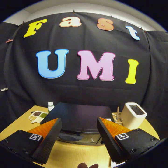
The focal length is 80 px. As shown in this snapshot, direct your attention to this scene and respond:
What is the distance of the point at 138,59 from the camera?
688mm

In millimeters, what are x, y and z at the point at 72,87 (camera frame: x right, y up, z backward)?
(-108, -37, -726)

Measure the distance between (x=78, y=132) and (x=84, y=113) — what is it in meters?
0.131

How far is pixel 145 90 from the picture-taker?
782mm

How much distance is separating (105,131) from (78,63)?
2.189ft

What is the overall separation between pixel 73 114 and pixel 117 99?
609 millimetres

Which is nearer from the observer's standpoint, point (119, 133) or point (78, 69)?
point (119, 133)

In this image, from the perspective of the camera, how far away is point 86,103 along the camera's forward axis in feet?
2.516

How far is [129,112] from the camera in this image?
41.8 centimetres

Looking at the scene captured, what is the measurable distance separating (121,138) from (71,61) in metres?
0.708

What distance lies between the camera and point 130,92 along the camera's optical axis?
76.8 centimetres

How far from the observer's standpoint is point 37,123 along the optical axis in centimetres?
39.9

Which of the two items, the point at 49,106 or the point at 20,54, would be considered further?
the point at 20,54

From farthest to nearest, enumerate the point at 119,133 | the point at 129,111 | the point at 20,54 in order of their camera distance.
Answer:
the point at 20,54 → the point at 129,111 → the point at 119,133

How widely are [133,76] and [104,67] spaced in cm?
37.5

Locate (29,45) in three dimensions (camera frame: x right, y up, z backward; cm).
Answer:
(-58.8, 50.3, -57.7)

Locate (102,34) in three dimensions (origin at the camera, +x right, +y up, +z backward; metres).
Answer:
(0.198, 0.598, -0.619)

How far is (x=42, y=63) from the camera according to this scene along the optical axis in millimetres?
651

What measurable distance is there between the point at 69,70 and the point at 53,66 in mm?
157

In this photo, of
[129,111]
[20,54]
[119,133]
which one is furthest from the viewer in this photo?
[20,54]

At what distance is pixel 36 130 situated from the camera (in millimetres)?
75

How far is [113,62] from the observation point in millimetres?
691

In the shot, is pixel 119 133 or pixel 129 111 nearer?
pixel 119 133
